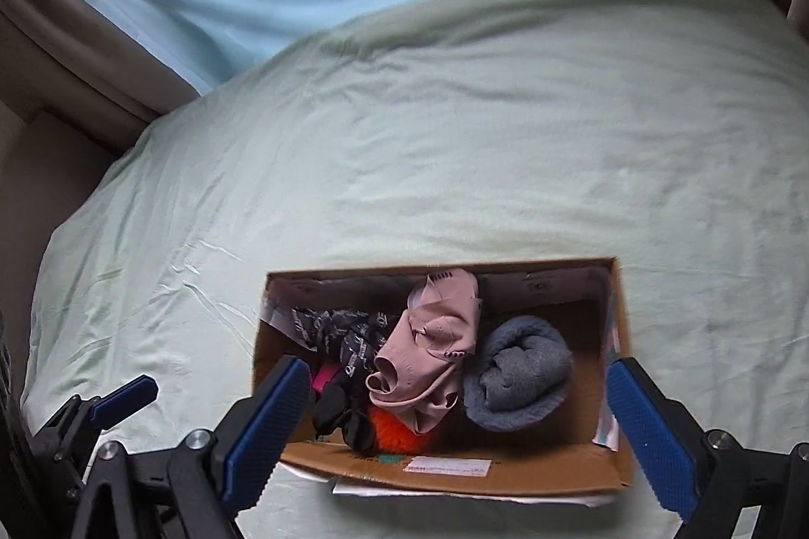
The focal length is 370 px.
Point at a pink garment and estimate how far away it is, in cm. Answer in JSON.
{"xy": [416, 378], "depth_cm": 24.7}
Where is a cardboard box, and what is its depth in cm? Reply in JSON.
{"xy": [555, 456], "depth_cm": 25.4}
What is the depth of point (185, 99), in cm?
80.6
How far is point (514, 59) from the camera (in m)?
0.444
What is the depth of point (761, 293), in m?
0.268
